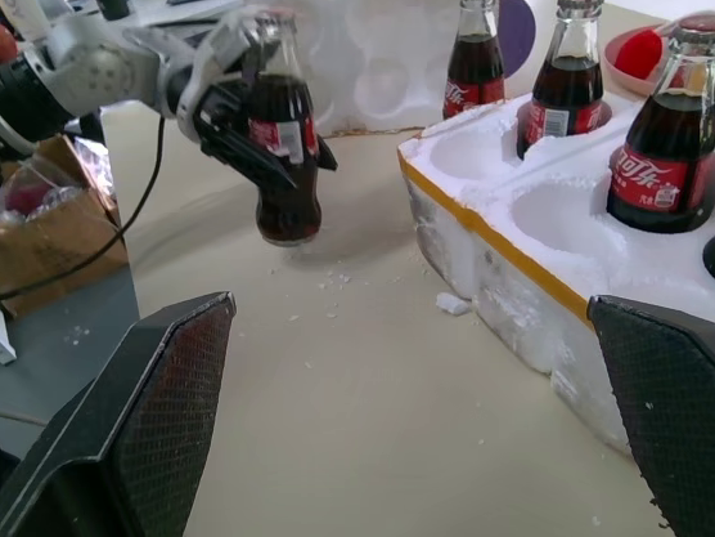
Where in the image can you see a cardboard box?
(37, 231)

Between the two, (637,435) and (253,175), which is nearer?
(637,435)

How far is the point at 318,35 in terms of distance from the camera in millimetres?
520

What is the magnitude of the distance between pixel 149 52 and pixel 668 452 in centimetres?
42.5

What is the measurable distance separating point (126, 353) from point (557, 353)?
267 millimetres

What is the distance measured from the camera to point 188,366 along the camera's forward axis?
76 mm

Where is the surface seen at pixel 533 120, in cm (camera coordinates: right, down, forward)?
(12.6, -10.6, 36.9)

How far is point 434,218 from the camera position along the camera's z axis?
35.8cm

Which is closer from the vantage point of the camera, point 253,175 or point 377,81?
point 253,175

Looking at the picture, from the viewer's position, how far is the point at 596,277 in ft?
0.843

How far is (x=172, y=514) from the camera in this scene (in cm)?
6.8

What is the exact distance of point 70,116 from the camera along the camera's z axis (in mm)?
389

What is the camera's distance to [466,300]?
379 mm

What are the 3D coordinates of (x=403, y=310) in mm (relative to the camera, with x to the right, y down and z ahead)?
(35, 33, 396)

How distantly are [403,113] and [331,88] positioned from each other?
85 mm

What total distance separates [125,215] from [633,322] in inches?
21.34

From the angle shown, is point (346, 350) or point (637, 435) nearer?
point (637, 435)

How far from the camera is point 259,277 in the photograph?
44.4 centimetres
